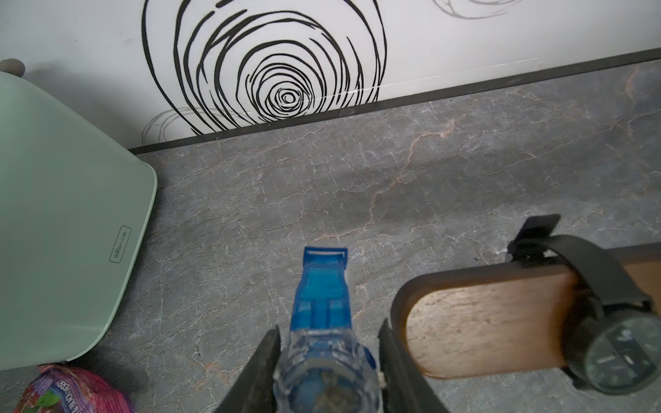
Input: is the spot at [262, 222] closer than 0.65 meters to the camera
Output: yes
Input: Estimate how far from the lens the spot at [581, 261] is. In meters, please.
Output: 0.110 meters
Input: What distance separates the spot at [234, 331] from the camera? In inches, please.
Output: 10.2 inches
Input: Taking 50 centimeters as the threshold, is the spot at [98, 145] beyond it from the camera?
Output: no
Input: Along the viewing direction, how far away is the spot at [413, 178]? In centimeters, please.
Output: 31.1 centimeters
